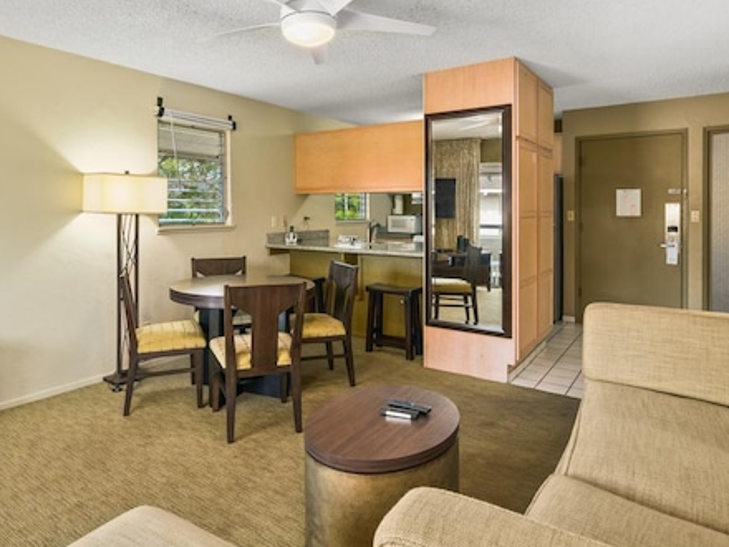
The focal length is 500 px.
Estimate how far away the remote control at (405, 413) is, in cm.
201.2
